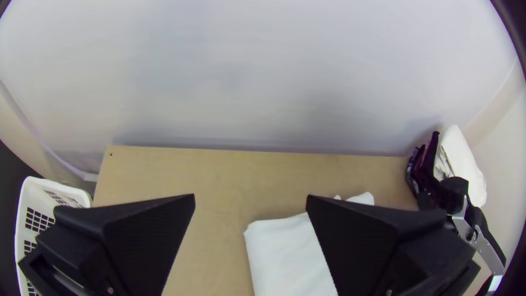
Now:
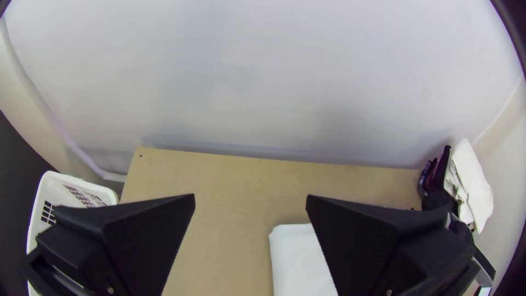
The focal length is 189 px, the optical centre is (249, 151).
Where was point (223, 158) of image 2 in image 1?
[193, 151]
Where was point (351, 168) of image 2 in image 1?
[333, 157]
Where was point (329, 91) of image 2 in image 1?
[303, 74]
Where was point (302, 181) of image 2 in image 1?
[279, 173]
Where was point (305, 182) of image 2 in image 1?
[282, 174]
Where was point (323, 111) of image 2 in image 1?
[298, 96]
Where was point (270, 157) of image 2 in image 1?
[246, 149]
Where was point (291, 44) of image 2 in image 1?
[257, 24]
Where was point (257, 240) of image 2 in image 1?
[232, 238]
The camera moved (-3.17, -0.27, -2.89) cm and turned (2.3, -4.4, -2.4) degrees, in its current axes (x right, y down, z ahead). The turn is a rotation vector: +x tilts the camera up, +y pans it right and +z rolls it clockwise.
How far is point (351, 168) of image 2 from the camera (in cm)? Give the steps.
In image 1: (333, 157)
Lens distortion: too large to triangulate
Depth ≈ 47.8 cm
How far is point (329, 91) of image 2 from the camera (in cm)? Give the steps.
In image 1: (303, 74)
Lens distortion: too large to triangulate
Depth ≈ 35.4 cm
